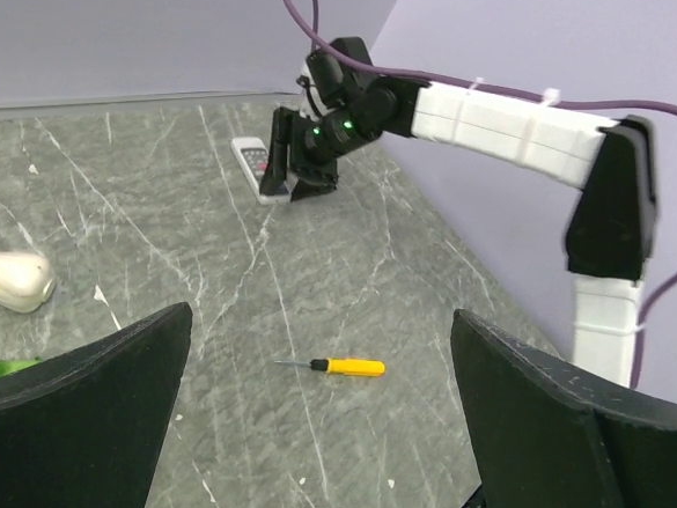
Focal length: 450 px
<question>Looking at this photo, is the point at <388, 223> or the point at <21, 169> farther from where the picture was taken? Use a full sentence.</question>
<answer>Comparing the point at <21, 169> and the point at <388, 223>, the more distant object is the point at <388, 223>.</answer>
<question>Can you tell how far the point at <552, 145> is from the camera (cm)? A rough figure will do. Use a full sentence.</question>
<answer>Relative to the camera, the point at <552, 145> sits at a depth of 40cm.</answer>
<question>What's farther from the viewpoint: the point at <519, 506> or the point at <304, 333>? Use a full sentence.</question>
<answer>Of the point at <519, 506> and the point at <304, 333>, the one with the larger depth is the point at <304, 333>.</answer>
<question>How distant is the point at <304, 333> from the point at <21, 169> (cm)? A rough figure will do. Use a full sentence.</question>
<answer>The real-world distance between the point at <21, 169> and the point at <304, 333> is approximately 40cm.</answer>
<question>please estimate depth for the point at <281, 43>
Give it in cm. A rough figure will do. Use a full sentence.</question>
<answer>The depth of the point at <281, 43> is 79cm.</answer>
